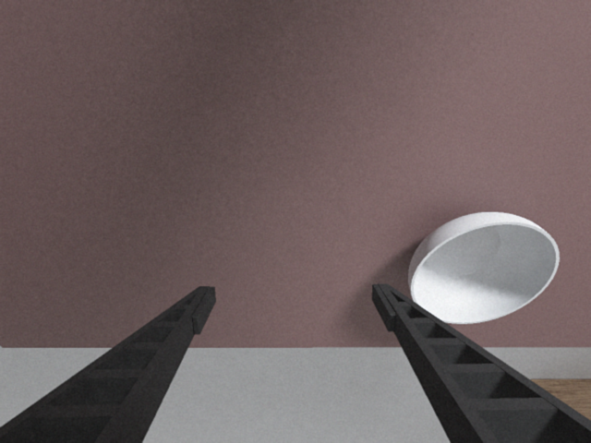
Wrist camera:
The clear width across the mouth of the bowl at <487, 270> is 77 millimetres.
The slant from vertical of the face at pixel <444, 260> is 90 deg.
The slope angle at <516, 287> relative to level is 70 deg.
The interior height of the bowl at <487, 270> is 26 millimetres.
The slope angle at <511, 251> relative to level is 39 deg.
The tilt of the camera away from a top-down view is 34 deg.
